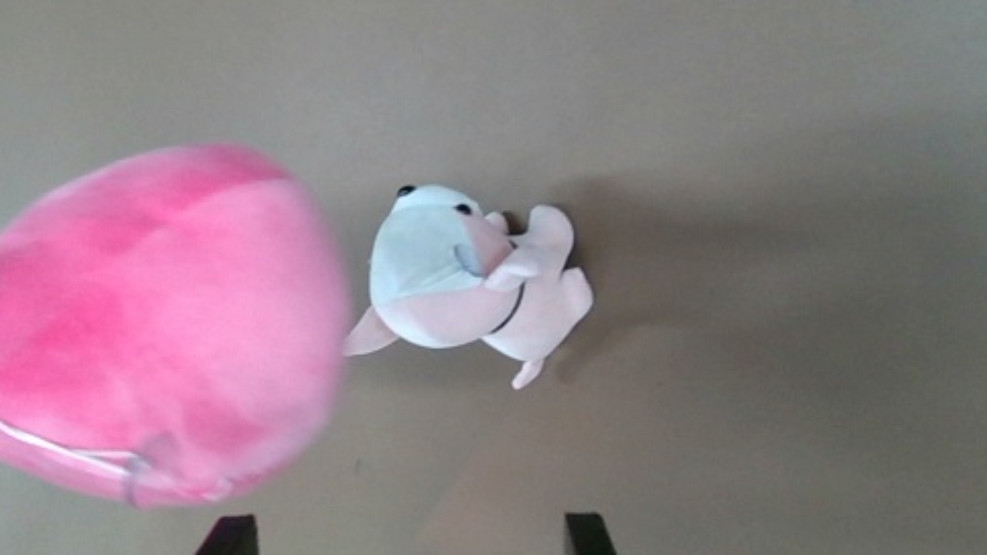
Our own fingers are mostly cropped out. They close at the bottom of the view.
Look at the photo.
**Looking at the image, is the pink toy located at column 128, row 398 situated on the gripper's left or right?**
Left for the pink toy located at column 128, row 398.

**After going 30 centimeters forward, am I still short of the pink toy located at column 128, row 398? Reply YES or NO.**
NO

